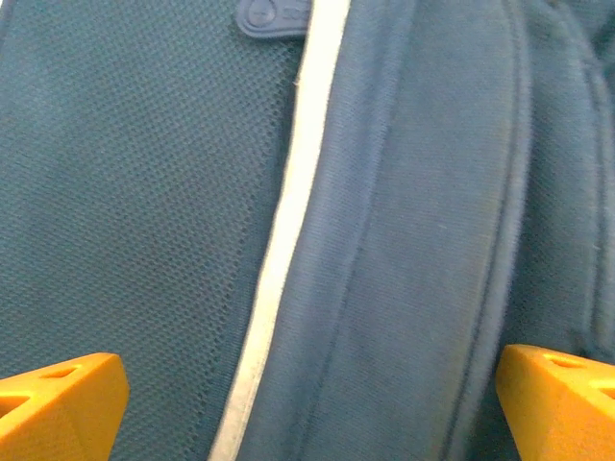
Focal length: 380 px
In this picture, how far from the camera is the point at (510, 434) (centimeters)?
9.5
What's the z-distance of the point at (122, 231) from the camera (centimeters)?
11.7
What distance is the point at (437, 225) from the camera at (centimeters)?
9.5
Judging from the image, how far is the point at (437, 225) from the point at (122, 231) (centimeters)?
9.3
